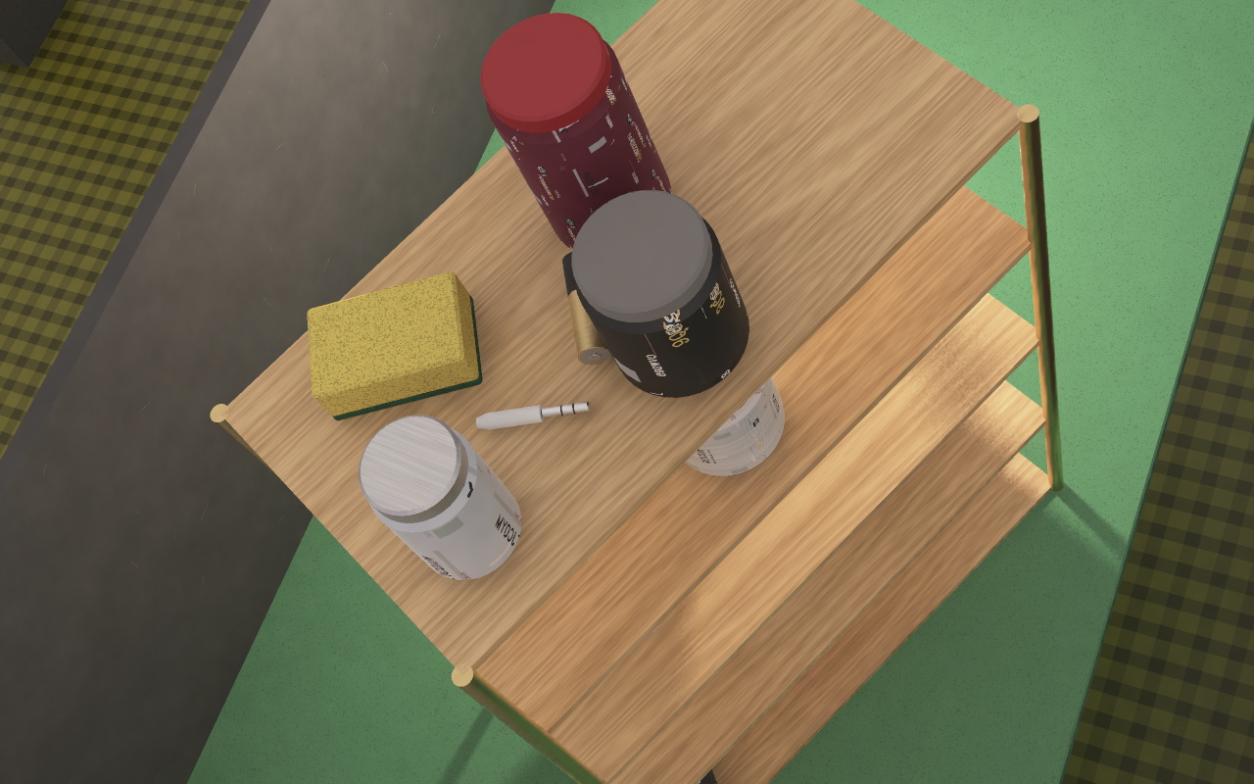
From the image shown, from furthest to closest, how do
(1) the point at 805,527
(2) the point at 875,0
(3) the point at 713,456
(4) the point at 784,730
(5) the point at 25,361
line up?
(5) the point at 25,361 → (2) the point at 875,0 → (4) the point at 784,730 → (1) the point at 805,527 → (3) the point at 713,456

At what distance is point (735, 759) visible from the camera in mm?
1494

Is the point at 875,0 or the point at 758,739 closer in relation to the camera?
the point at 758,739

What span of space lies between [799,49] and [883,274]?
17.5 centimetres

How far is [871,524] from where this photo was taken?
139.9 cm

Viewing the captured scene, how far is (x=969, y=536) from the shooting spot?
152.7cm

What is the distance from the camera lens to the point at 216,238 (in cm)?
146.8

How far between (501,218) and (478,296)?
0.188 feet

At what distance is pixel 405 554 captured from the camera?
99.5cm

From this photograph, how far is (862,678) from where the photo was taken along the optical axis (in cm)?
149.6

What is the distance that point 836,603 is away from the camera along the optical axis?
1.378 metres

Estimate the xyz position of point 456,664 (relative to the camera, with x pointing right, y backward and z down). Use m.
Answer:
(-0.097, -0.956, 0.155)

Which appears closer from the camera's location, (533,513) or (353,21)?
(533,513)

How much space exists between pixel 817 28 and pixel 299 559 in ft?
2.852

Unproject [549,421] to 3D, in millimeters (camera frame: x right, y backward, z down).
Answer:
(-47, -1009, 18)

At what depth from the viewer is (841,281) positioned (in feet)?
3.279

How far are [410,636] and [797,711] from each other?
1.281 ft
